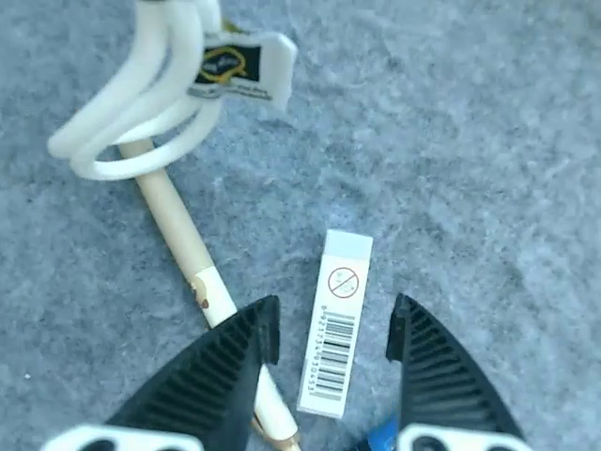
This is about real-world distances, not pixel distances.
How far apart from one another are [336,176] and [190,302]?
0.070 m

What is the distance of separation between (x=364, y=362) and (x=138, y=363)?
0.269 feet

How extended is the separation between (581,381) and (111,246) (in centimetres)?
17.5

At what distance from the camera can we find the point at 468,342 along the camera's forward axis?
0.495 ft

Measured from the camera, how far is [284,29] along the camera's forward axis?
0.495 ft

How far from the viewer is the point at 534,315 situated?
0.150 m

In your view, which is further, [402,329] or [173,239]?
[173,239]

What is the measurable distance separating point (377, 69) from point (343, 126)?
2.3cm

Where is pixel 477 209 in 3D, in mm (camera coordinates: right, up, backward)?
(59, 6, -150)

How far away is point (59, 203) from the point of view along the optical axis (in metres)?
0.155

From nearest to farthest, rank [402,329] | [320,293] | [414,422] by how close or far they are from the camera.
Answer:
[414,422]
[402,329]
[320,293]

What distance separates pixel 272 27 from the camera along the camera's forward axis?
5.95 inches

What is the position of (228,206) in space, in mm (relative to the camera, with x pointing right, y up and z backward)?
(-30, 7, -152)

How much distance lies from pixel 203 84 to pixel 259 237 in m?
0.058

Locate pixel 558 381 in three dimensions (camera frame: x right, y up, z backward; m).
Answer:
(0.087, -0.055, -0.150)

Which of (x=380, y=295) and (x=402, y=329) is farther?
(x=380, y=295)

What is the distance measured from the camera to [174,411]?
3.20 inches

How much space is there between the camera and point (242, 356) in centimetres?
9.8

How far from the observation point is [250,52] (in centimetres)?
10.4

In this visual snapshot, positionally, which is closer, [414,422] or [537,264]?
[414,422]

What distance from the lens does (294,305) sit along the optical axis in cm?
15.2

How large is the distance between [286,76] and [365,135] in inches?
1.98

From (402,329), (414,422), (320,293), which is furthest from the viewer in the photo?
(320,293)
